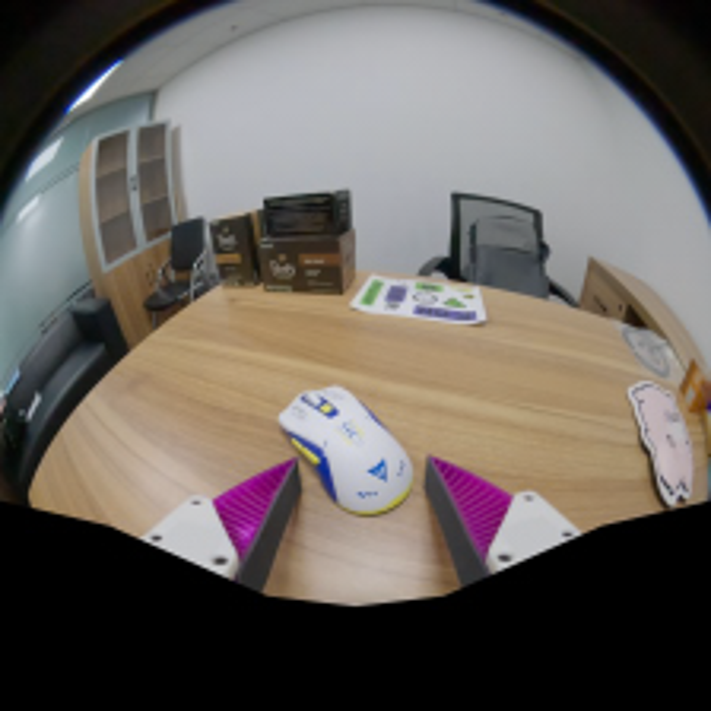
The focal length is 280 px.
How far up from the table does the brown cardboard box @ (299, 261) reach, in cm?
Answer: About 8.9 cm.
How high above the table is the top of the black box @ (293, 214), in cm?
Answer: About 15.7 cm.
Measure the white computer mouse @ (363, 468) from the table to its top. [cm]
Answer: About 3.7 cm.
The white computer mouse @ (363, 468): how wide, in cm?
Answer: About 5.6 cm.
